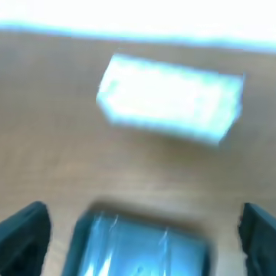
1. What is the true length of the white rack @ (168, 95), not its size in pixels (centimeters)?
about 21.6 centimeters
2. How far away from the viewer does the black tray @ (138, 242) sit (centimeters)?
about 35.0 centimeters
